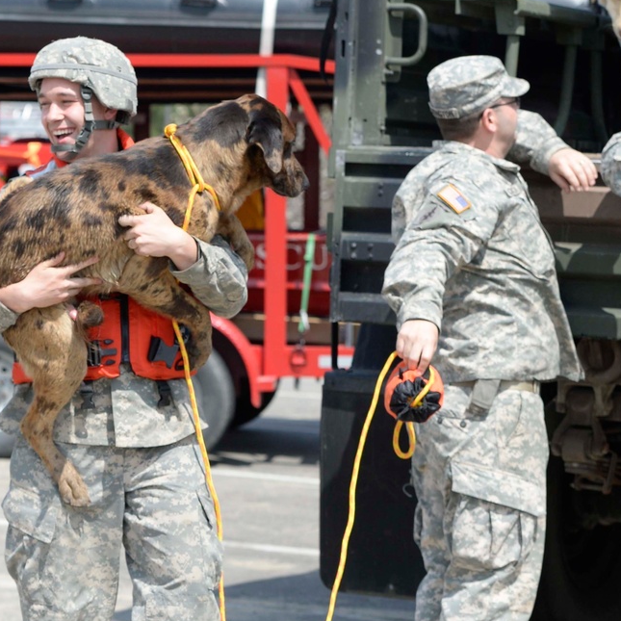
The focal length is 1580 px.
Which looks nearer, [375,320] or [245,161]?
[245,161]

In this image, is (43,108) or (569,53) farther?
(569,53)

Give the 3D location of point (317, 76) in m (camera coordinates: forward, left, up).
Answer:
(9.80, -0.04, 1.44)

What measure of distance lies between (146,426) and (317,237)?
6212 mm

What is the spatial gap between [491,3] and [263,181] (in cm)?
170

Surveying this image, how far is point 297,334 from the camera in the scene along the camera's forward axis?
9613mm

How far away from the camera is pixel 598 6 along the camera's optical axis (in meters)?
6.01

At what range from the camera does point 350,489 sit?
14.0 feet

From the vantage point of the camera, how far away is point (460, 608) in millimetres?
4054

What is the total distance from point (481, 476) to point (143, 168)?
1.18 m

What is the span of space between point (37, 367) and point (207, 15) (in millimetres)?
6375

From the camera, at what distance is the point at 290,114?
9.75 metres

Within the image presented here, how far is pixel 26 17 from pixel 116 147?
20.5ft

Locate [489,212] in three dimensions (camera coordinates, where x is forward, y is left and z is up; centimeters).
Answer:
(403, -45, 25)

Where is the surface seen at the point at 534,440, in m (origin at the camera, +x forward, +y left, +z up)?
(4.12, -0.58, -0.34)

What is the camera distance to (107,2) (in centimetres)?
975

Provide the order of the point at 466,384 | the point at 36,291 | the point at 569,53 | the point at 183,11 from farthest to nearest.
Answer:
the point at 183,11
the point at 569,53
the point at 466,384
the point at 36,291

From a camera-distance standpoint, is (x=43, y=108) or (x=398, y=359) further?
(x=398, y=359)

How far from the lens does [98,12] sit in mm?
9770

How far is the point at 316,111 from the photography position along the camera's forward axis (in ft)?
32.7

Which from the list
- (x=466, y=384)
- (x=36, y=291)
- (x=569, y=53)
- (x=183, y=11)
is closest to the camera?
(x=36, y=291)

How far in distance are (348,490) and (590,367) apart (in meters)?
0.79

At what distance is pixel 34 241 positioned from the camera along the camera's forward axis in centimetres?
354
